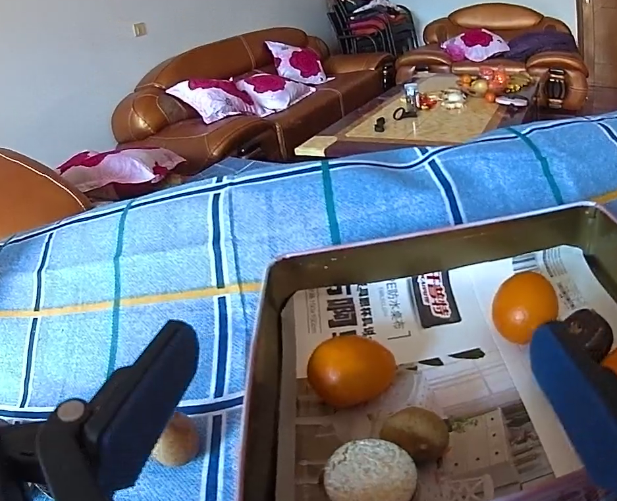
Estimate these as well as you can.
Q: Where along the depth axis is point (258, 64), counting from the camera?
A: 268.7 cm or so.
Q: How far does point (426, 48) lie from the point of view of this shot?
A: The depth is 304.5 cm.
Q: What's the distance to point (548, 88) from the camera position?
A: Estimated at 242.0 cm.
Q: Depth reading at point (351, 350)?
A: I'd estimate 17.7 cm.
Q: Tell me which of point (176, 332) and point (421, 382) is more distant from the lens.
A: Point (421, 382), it's more distant.
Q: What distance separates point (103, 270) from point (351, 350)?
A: ~19.3 cm
